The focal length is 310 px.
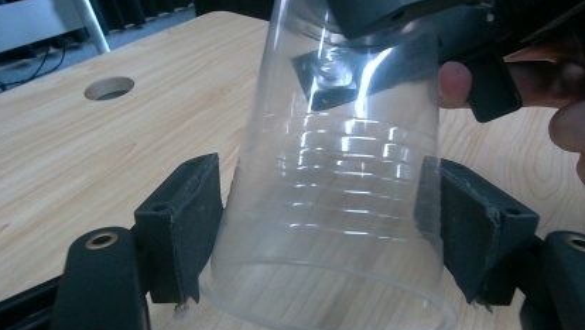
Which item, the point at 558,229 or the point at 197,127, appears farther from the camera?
the point at 197,127

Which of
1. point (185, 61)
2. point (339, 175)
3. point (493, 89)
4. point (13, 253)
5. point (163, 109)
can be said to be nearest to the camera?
point (339, 175)

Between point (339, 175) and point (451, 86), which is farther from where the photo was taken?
point (451, 86)

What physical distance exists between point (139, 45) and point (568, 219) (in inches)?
18.57

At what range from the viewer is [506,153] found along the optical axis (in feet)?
0.816

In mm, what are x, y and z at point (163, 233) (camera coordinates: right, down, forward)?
(-28, 15, 66)

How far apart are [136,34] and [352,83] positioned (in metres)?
2.246

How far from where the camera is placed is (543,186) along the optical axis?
0.727ft

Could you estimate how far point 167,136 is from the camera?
10.39 inches

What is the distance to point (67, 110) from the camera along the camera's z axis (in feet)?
0.959

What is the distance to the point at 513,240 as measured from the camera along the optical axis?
0.204 feet

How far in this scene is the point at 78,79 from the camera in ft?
1.102

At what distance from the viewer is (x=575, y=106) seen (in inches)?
4.17

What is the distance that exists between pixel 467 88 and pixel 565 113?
3.4 cm

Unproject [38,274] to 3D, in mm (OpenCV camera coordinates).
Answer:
(-145, 63, 172)

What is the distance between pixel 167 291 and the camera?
0.068m

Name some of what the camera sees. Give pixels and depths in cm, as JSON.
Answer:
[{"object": "cup", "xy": [338, 188], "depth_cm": 7.3}]

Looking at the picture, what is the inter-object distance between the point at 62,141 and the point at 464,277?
0.304 meters
